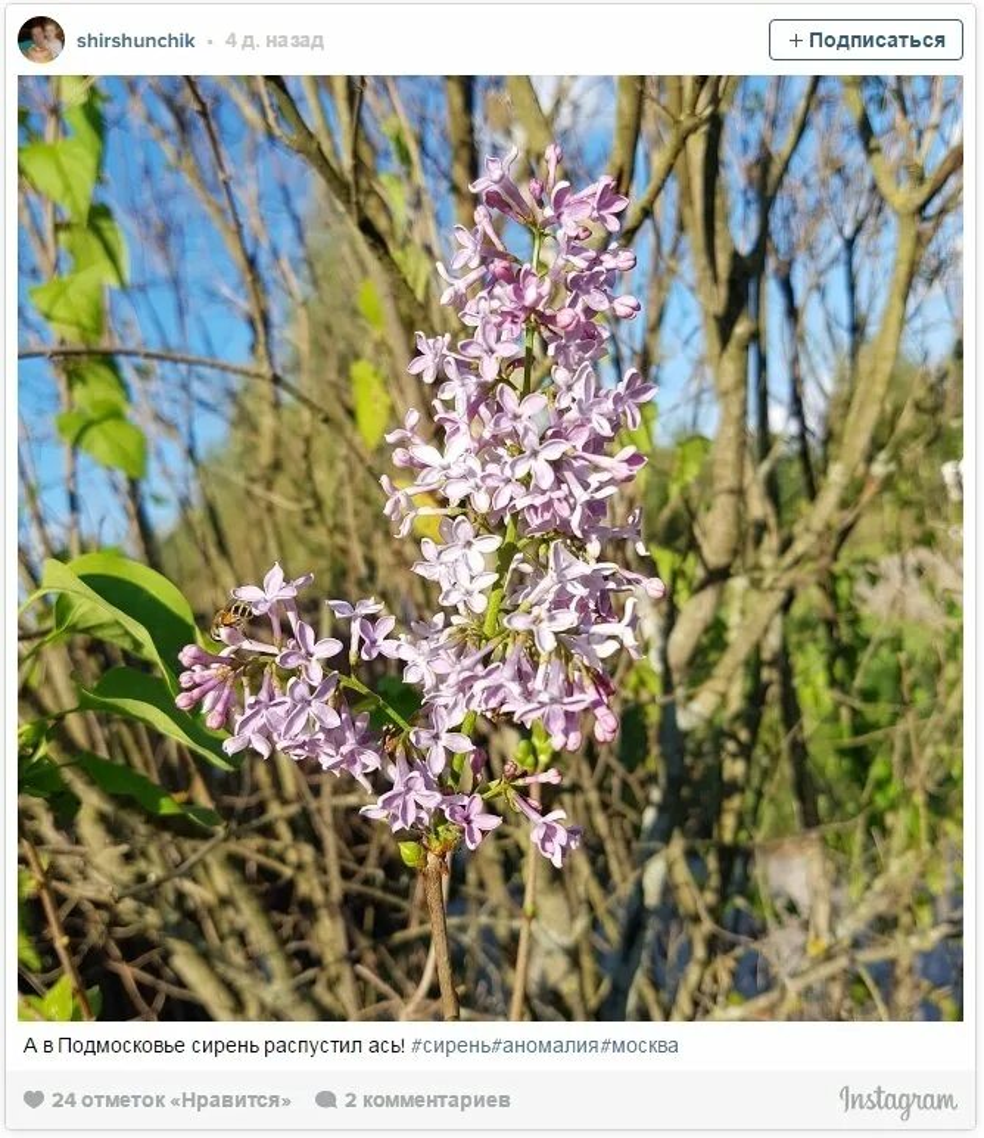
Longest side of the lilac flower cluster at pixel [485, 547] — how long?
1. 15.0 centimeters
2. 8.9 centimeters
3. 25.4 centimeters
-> 1
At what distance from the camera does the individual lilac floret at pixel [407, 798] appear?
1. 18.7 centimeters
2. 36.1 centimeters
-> 2
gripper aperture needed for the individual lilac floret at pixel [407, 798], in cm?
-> 1.5 centimeters
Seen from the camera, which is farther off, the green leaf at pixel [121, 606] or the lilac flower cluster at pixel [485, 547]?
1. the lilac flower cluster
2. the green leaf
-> 2
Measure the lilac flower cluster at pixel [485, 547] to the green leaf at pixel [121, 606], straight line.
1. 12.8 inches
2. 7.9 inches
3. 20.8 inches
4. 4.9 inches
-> 4
